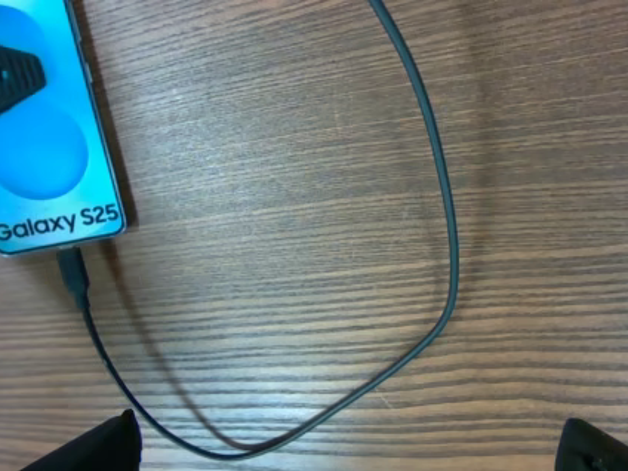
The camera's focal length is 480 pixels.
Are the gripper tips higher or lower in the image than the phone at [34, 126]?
lower

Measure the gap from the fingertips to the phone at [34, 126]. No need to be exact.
about 246 mm

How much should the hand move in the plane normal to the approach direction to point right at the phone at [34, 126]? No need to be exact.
left: 163 mm, up: 34 mm

